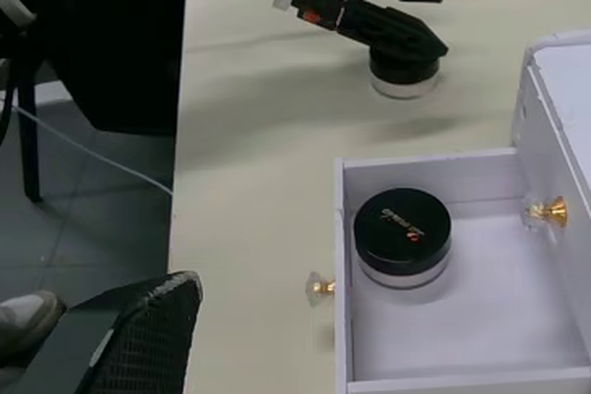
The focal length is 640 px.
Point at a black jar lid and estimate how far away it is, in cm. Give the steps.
Position in the image: (400, 231)
Endpoints: (354, 232), (450, 232)
Apparent size = 450 − 354 = 96 px
Actual size ≈ 5.0 cm
Depth = focal length × actual size ÷ apparent size = 640 × 5.0 ÷ 96 = 33.3 cm
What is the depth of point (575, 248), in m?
0.269
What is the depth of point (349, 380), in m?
0.296
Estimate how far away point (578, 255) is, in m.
0.267
